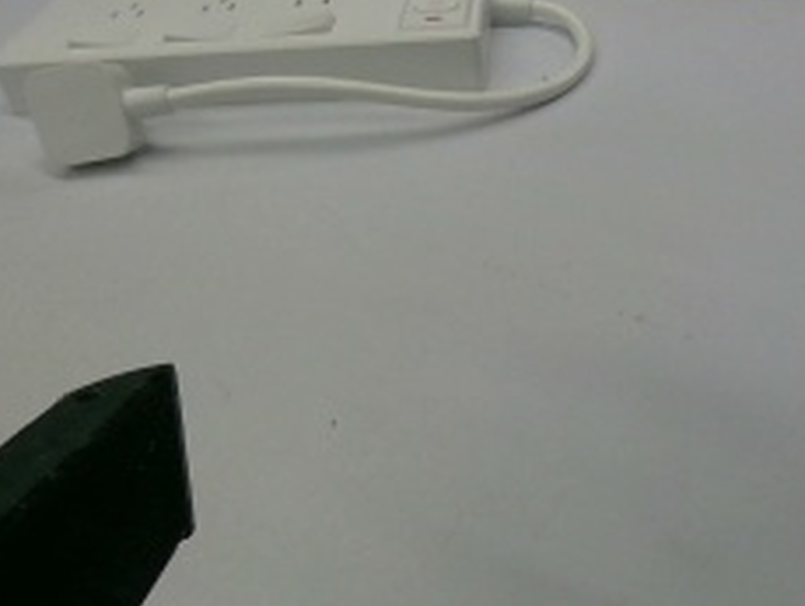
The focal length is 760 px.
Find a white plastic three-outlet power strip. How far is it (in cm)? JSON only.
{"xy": [341, 33], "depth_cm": 31.1}
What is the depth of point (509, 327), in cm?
21.9
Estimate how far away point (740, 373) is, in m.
0.20
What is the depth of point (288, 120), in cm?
31.3
